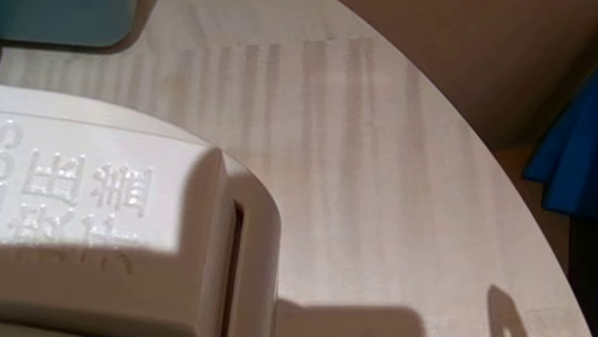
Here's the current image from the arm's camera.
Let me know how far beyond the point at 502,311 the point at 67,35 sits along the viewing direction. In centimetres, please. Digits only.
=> 3.8
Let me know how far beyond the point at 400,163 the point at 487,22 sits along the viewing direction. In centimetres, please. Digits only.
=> 28.2
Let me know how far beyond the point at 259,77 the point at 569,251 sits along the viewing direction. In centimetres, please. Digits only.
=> 29.6
